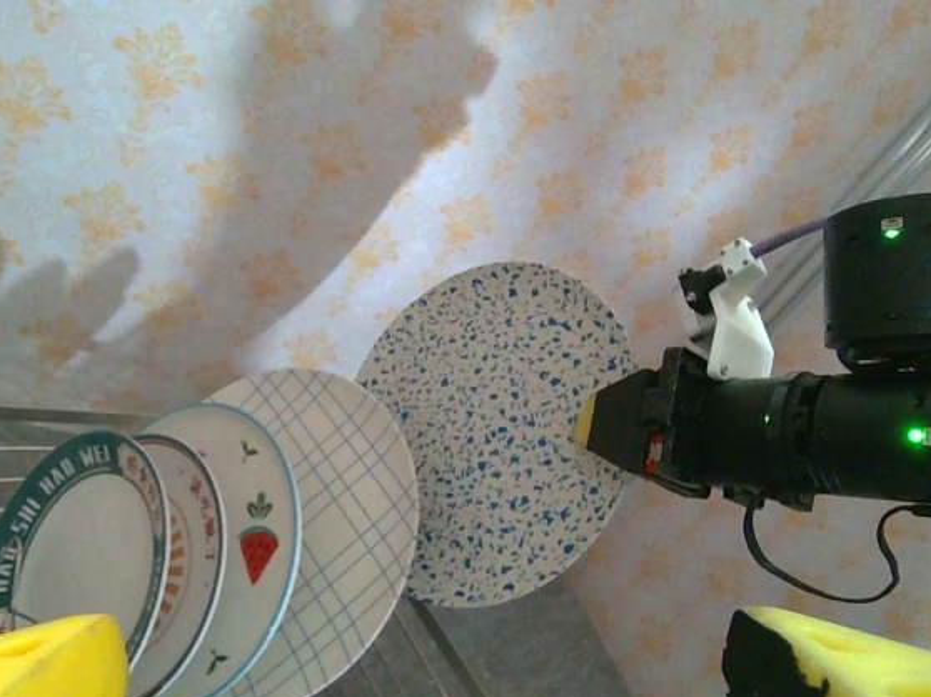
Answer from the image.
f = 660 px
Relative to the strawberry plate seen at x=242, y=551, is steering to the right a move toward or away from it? Away from
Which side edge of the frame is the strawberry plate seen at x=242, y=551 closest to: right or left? Left
